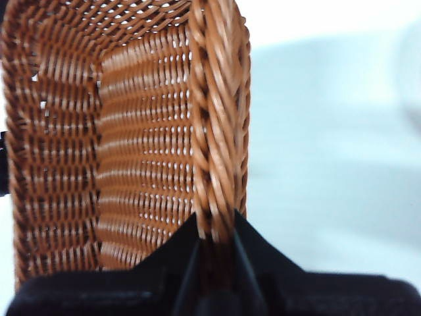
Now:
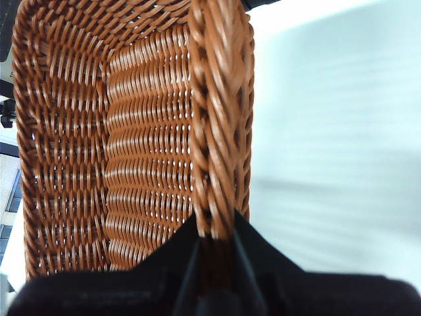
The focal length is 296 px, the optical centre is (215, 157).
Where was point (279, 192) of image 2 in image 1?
hidden
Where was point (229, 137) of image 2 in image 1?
moved
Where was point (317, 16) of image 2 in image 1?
out of view
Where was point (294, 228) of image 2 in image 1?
hidden
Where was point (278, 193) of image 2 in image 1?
hidden
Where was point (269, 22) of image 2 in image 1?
out of view
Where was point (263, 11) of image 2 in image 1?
out of view
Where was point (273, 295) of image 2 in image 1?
on the gripper
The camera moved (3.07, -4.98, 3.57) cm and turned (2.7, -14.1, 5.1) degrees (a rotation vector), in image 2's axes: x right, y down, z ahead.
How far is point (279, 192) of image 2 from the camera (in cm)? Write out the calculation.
In image 1: hidden, so can't triangulate
Depth by eye ~ 31.7 cm
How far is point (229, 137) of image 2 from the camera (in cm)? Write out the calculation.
In image 1: it moved, so can't triangulate
Depth by eye ~ 10.4 cm
